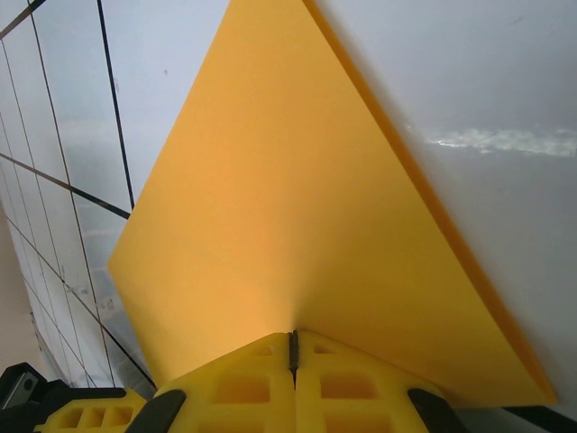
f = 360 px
Find the depth of the paper at (297,207). (Unit: mm)
82

The surface at (216,98) — depth, in mm?
93

Estimate the distance from the camera to the surface at (334,78). (Unit: mm)
66

Estimate the camera's range to the surface at (261,354). (Unit: mm)
78

I'm trying to figure out if the surface at (107,98) or the surface at (511,271) is closer to the camera. Which?
surface at (511,271)

